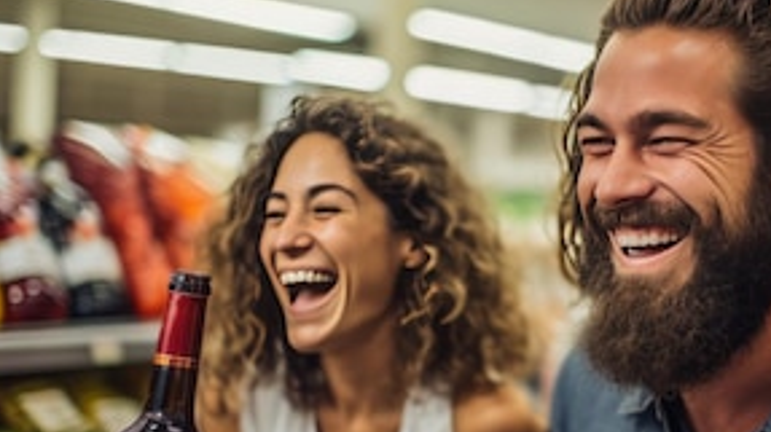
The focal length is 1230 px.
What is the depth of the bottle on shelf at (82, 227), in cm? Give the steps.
Opposite edges: (52, 157), (103, 317)
True span ≈ 40.2 cm
Apparent span = sqrt((103 - 52)^2 + (317 - 157)^2) = 168 px
Distance from the camera = focal length * true span / apparent span = 1230 * 40.2 / 168 = 294.3 cm
